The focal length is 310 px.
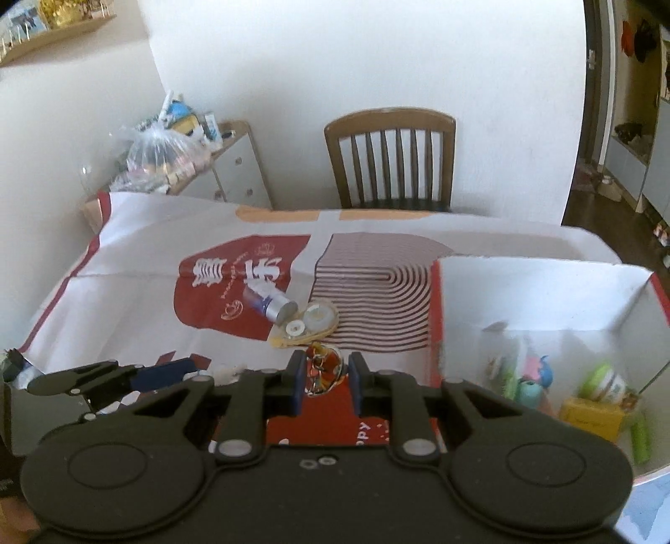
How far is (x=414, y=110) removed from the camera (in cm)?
89.7

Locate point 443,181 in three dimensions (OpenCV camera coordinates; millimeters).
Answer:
(421, -385, 1049)

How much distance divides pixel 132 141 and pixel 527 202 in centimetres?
142.9

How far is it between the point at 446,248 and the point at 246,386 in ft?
1.356

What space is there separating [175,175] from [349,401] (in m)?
0.795

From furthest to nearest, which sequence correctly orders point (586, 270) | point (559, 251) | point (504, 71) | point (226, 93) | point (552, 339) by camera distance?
point (226, 93)
point (504, 71)
point (559, 251)
point (552, 339)
point (586, 270)

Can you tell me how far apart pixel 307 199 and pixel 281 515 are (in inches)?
51.77

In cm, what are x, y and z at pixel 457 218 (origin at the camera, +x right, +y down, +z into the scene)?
(21.5, -11.4, 48.7)

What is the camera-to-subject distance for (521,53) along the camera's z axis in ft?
2.131

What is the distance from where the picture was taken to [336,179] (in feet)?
3.598

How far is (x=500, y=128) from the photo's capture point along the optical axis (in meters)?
0.876

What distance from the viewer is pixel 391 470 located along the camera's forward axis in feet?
0.167

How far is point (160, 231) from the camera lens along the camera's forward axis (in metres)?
0.636

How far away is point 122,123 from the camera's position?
826 millimetres

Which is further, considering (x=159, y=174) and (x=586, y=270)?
(x=159, y=174)

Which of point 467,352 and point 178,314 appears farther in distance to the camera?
point 178,314

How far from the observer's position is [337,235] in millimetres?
507

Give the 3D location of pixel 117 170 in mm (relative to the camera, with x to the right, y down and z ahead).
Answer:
(-654, -355, 750)

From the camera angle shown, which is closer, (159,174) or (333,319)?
(333,319)

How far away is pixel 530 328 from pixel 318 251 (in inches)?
12.62

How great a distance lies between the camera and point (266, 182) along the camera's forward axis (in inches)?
50.13

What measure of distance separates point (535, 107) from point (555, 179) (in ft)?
1.021

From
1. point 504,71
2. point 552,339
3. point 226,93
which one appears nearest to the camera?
point 552,339
